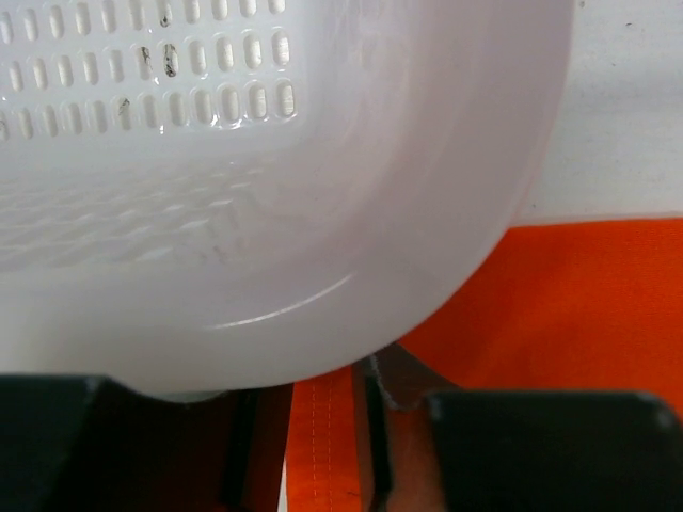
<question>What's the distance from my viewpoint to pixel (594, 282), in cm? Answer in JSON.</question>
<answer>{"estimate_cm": 14.4}</answer>
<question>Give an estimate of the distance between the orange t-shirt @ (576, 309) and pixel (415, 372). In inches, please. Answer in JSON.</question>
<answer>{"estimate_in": 3.7}</answer>
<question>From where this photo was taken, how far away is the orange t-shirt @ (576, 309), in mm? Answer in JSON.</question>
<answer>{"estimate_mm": 146}</answer>
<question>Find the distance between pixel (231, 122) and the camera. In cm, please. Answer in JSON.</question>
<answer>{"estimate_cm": 14.4}</answer>
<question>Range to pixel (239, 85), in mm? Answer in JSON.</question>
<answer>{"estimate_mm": 142}</answer>
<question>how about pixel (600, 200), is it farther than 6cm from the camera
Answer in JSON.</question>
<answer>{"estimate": true}</answer>
